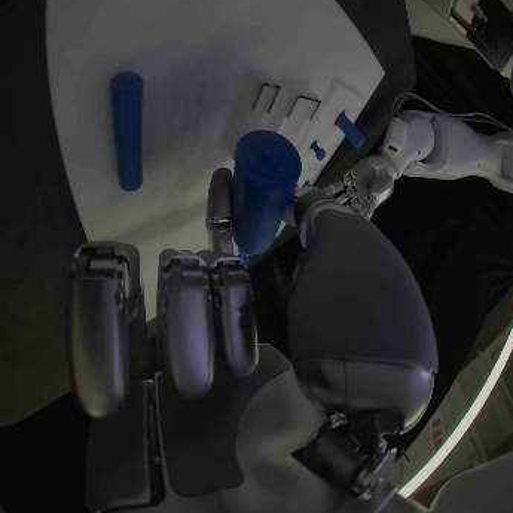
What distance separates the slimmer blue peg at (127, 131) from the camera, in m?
The slimmer blue peg at (127, 131) sits about 0.079 metres away.
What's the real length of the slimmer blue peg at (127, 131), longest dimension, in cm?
It measures roughly 5.3 centimetres.
